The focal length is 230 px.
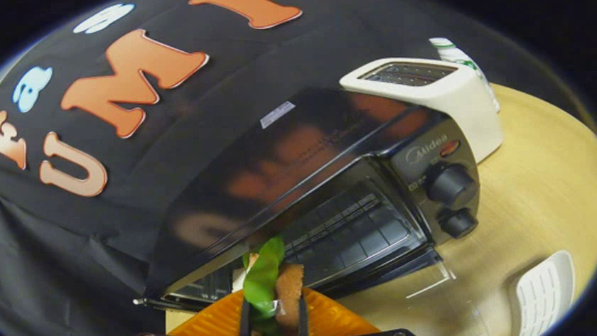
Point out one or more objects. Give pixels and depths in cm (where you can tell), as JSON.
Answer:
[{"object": "wire rack", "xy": [352, 229]}, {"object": "white slotted rack", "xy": [545, 293]}, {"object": "orange plate", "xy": [334, 320], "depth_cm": 8.9}, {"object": "green lettuce leaf", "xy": [261, 275]}, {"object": "white pop-up toaster", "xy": [431, 91]}, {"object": "black toaster oven", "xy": [310, 187]}]

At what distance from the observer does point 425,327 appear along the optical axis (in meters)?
0.157

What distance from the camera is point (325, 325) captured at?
8.4 cm

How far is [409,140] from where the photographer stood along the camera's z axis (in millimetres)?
122

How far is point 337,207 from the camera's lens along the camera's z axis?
333 millimetres

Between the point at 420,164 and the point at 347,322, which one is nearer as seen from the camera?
the point at 347,322

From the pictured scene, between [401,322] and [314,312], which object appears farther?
[401,322]

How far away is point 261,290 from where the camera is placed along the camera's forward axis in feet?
0.372

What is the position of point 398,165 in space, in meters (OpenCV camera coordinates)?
(0.060, -0.004, 0.128)

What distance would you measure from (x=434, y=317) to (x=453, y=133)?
21.5cm

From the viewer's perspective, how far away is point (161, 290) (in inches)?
7.21

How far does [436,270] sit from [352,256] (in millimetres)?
114

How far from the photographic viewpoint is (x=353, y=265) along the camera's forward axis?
0.251 metres

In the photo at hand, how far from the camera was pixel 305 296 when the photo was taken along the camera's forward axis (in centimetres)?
11.6

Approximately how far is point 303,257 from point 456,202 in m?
0.237

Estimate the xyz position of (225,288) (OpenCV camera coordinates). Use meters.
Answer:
(-0.108, 0.207, 0.287)

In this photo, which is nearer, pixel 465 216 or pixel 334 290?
pixel 465 216

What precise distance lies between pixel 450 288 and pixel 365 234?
14.1 cm
